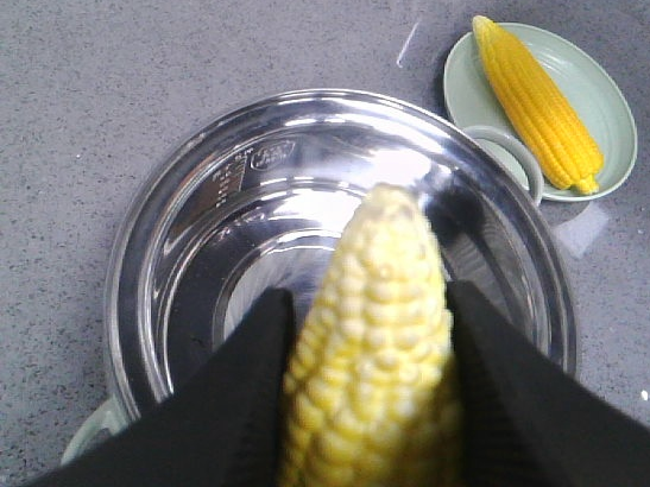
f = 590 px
To reach the green plate near (589, 89) from the image centre, should the gripper move away from or towards the image's right edge? -> Towards
To put the corn near (535, 103) at the image centre by sliding the object itself, should it move left or right? -> Left
